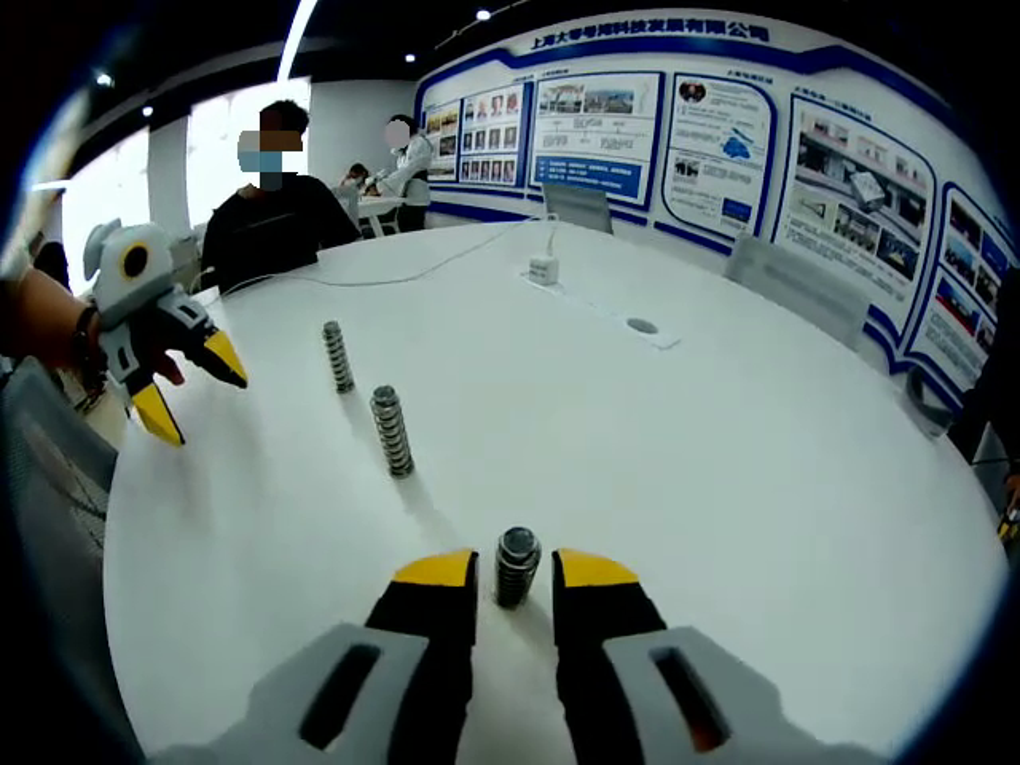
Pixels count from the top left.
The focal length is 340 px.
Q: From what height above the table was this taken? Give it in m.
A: 0.155m
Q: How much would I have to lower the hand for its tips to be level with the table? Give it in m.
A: 0.031m
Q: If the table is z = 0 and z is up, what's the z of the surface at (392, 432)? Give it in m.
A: 0.035m
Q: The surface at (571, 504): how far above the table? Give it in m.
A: 0.000m
